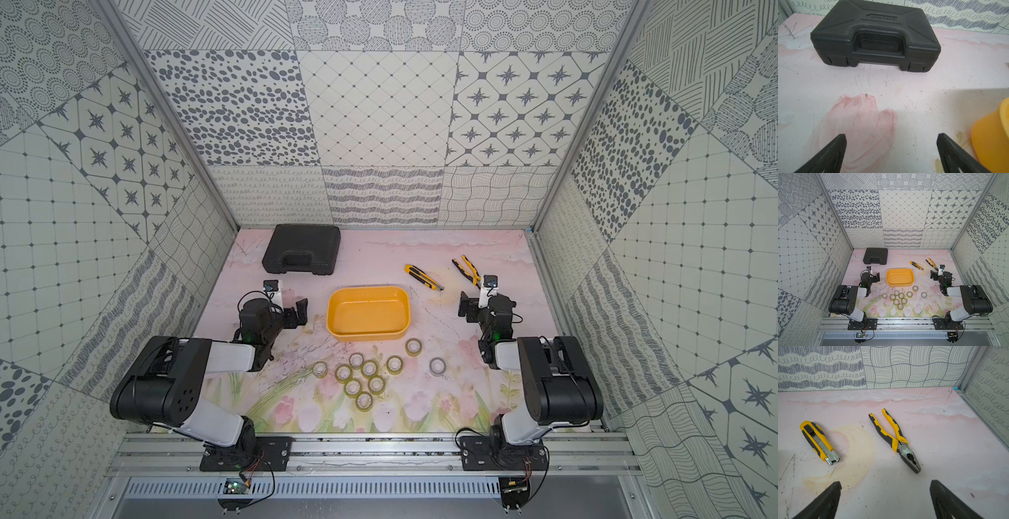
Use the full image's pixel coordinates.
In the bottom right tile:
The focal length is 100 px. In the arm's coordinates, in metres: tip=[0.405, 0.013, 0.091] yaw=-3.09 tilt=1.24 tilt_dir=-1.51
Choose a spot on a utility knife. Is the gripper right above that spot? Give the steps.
Utility knife: at (819, 442)
Where the gripper would land: (886, 503)
Gap right in the picture ≈ -0.143 m
Gap up in the picture ≈ 0.100 m
Picture right, in the arm's axes = (cos(yaw), sin(yaw)) = (cos(-3.09), sin(-3.09)) = (-0.999, -0.052)
Picture up, in the arm's axes = (-sin(yaw), cos(yaw)) = (0.052, -0.999)
Move = gap right × picture right + gap up × picture up = -0.143 × (-0.999, -0.052) + 0.100 × (0.052, -0.999) = (0.148, -0.092) m
New position = tip + move = (0.405, 0.013) + (0.148, -0.092) = (0.553, -0.079) m
Length of the move = √(0.148² + (-0.092)²) = 0.174 m
Lined up (within 0.02 m)? 0.174 ≥ 0.02, so no
